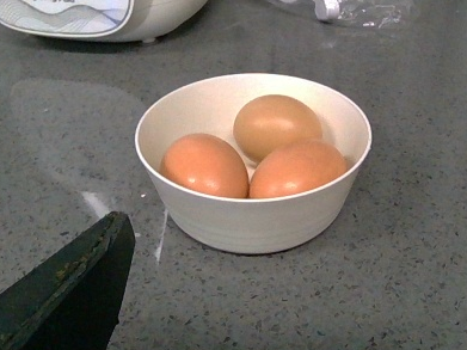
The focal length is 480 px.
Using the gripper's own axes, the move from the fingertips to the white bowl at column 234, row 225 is 1.1 inches to the left, 2.9 inches down and 3.2 inches forward.
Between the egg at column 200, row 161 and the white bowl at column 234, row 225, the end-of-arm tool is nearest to the white bowl.
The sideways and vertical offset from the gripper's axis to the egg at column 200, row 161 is 1.8 inches to the left and 2.4 inches down.
